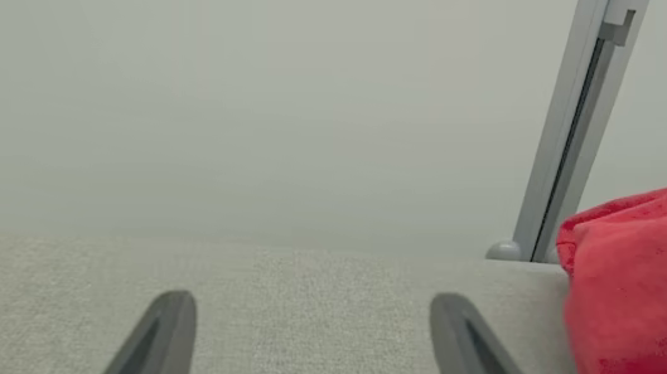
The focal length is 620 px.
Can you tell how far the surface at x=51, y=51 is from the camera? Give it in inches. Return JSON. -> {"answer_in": 24.9}
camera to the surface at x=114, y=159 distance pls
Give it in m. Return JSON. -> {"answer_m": 0.676}
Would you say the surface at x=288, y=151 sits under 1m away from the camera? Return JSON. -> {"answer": true}
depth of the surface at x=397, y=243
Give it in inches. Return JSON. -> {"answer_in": 28.2}
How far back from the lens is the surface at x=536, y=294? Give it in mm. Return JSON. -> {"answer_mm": 361}
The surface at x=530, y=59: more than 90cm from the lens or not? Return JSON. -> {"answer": false}
